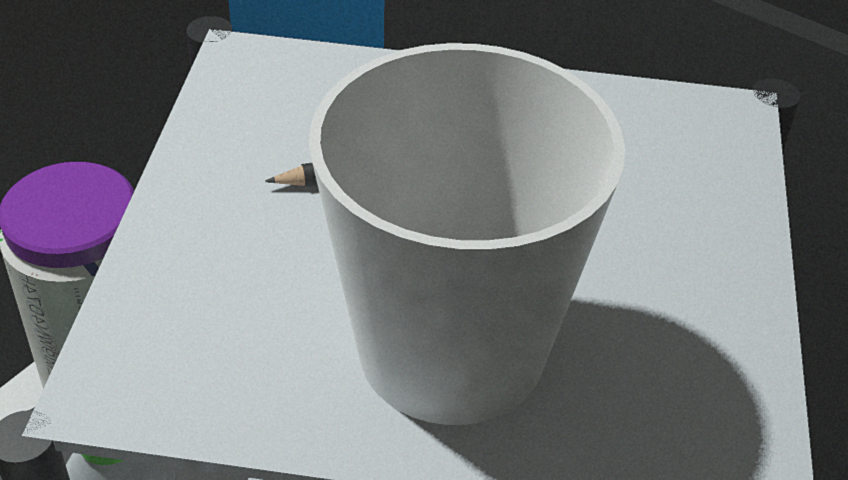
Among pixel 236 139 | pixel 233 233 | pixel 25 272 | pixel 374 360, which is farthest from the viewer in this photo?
pixel 25 272

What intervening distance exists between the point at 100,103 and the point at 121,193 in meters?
1.634

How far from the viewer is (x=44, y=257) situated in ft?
2.140

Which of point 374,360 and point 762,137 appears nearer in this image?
point 374,360

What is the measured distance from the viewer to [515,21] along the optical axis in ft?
2.898

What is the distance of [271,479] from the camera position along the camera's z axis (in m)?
0.367

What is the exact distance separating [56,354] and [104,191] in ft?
0.333

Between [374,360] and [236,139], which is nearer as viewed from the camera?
[374,360]

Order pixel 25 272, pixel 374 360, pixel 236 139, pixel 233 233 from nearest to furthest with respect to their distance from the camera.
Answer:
pixel 374 360 → pixel 233 233 → pixel 236 139 → pixel 25 272

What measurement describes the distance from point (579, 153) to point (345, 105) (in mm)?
69

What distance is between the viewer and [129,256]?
42.4cm

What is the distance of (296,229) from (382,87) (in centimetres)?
9.1

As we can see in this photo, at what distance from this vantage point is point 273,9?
2.279 m

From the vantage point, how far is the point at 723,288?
0.422m

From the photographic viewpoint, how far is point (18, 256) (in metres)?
0.662

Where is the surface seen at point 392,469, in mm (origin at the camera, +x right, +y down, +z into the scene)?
(-9, 68, 366)

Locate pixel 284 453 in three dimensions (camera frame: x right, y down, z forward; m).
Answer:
(-0.042, 0.064, 0.368)

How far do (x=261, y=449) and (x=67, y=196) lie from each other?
1.158 ft

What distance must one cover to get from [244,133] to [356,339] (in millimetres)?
129

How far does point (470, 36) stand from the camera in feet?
3.018

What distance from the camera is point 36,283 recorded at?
26.16 inches

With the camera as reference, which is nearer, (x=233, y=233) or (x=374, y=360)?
(x=374, y=360)

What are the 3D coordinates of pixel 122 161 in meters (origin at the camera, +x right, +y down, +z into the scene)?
(-0.522, -0.136, 2.134)
